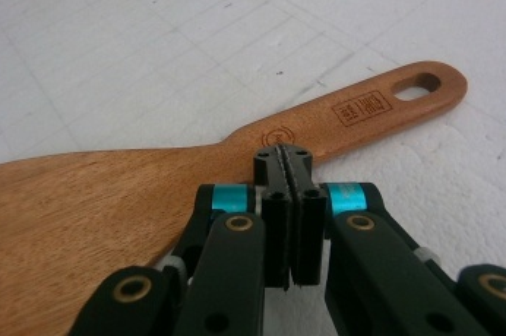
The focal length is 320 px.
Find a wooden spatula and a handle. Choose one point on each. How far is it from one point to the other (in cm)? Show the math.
Wooden spatula: at (50, 219), depth ≈ 9.3 cm
Handle: at (351, 117), depth ≈ 10.3 cm
Gap across the image ≈ 9.7 cm
Depth gap = 10.3 - 9.3 = 1.0 cm
Total distance = √(gap across the image² + depth gap²) = √(9.7² + 1.0²) = 9.8 cm
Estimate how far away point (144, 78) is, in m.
0.15
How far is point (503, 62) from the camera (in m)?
0.13
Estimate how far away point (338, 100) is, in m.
0.10
